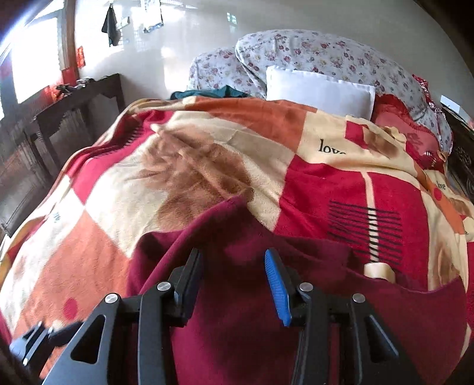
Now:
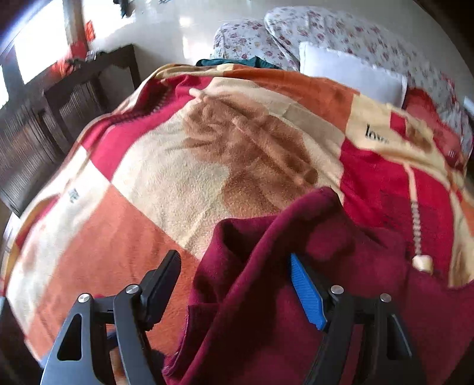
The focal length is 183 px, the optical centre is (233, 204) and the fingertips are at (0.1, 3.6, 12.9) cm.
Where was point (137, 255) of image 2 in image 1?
[99, 265]
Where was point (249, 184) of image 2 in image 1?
[181, 206]
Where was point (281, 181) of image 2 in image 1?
[213, 201]
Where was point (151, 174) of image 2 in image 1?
[111, 199]
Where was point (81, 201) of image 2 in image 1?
[62, 221]
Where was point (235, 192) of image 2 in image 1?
[168, 212]
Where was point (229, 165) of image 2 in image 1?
[169, 191]
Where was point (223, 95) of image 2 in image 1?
[177, 129]
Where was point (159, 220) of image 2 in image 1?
[115, 236]
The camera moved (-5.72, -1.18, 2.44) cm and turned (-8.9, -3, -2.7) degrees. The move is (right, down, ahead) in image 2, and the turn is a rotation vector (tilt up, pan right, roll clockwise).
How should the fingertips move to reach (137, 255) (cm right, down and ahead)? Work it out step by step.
Same point in image 1: (99, 265)
Lens distortion: too large to triangulate
Estimated depth ≈ 15.3 cm
Right of the camera ≈ -9.3 cm
Down from the camera ≈ 4.9 cm
Offset = (right, down, depth) - fingertips = (-9.3, 4.9, 15.3) - (0.1, 3.6, 12.9) = (-9.4, 1.3, 2.4) cm
Would the fingertips close on that exact spot? no
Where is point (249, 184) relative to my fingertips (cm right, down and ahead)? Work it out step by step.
Same point in image 1: (181, 206)
Lens distortion: small
Without the rotation = (181, 206) rotated by (8.9, 3, 2.7) degrees = (191, 175)
Shift in x = 191 - 249 = -58 px
Pixels from centre = 191 - 233 = -42 px
Depth = (focal length * move right - pixels from centre * move ahead) / shift = (183 * (-5.72) - (-42) * 2.44) / (-58) = (-1046.76 - (-102.48)) / (-58) = -944.28 / (-58) = 16.3 cm
Right of the camera = (x - centre x) * depth / focal length = (249 - 233) * 16.3 / 183 = 1.4 cm
Down from the camera = (y - centre y) * depth / focal length = (184 - 204) * 16.3 / 183 = -1.8 cm
Offset = (right, down, depth) - fingertips = (1.4, -1.8, 16.3) - (0.1, 3.6, 12.9) = (1.3, -5.4, 3.4) cm
Would the fingertips close on that exact spot? no
